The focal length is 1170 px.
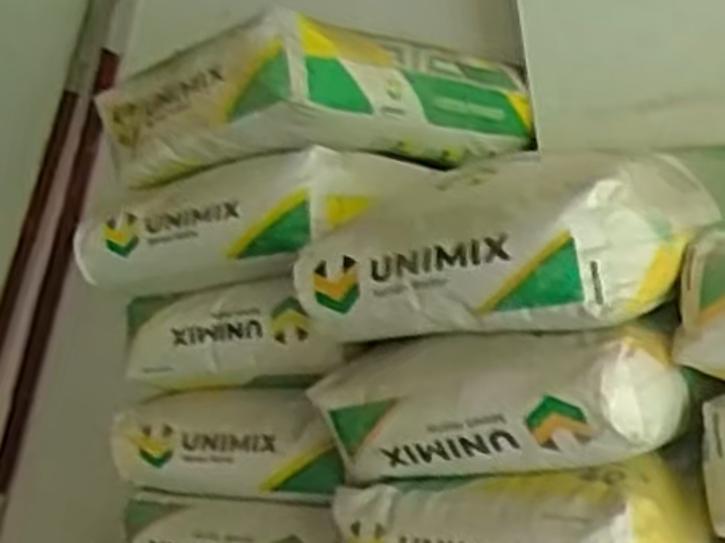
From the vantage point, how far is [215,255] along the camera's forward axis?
4.371 feet

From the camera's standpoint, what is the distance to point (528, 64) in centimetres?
160.2

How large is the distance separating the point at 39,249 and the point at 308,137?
1.25 metres

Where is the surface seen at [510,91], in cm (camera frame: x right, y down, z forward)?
(20.3, -24.7, 159.9)

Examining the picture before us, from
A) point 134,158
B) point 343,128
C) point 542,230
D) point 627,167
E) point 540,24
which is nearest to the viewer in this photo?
point 542,230

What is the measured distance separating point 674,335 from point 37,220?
1.67 m

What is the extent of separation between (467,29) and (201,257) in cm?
70.1

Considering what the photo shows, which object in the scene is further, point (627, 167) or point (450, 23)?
point (450, 23)

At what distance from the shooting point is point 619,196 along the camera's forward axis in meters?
0.98

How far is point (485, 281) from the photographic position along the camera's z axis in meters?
1.03

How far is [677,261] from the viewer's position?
1.00 metres

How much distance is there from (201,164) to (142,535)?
0.44m

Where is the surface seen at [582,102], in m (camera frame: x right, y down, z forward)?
(0.299, -0.230, 1.581)

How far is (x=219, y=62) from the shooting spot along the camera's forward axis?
132.9 cm

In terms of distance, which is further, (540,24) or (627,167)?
(540,24)

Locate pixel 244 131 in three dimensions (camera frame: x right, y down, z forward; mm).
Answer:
(-132, -158, 1323)

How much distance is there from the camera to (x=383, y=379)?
3.802 ft

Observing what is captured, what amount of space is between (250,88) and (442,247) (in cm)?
37.8

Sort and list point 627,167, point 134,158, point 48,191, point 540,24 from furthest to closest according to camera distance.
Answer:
point 48,191 → point 540,24 → point 134,158 → point 627,167

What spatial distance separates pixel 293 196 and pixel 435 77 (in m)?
0.30

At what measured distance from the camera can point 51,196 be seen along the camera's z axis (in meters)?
2.30

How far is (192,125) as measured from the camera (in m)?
1.35

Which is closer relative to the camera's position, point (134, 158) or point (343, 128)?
point (343, 128)
